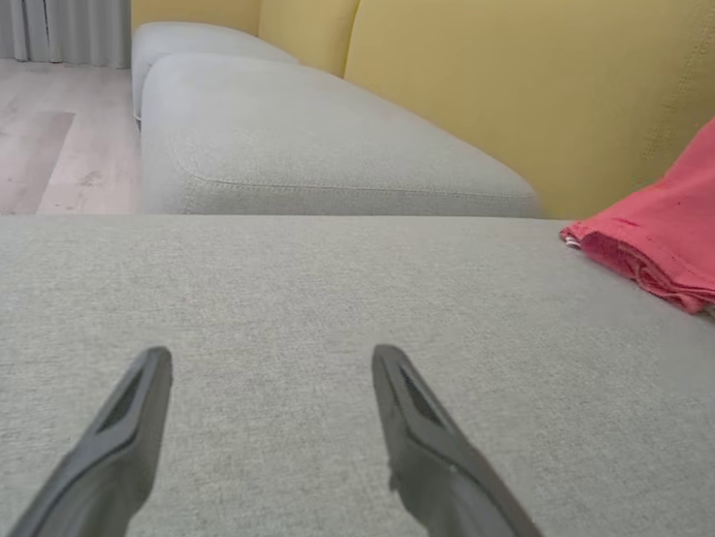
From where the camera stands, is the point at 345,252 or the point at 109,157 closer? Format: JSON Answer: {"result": "point at 345,252"}
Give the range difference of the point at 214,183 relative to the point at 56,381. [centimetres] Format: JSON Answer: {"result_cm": 41.2}
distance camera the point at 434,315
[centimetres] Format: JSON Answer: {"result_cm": 28.9}
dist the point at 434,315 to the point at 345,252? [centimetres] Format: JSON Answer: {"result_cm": 8.9}
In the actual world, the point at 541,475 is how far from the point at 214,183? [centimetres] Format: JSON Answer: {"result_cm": 49.8}
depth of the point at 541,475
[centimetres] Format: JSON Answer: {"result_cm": 20.3}
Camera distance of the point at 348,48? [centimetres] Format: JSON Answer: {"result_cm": 166.0}
